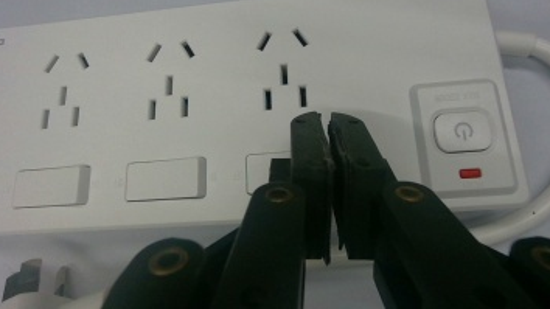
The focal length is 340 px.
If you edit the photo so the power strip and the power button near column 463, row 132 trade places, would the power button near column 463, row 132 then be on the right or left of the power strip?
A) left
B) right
A

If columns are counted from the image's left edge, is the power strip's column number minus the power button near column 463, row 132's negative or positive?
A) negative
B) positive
A

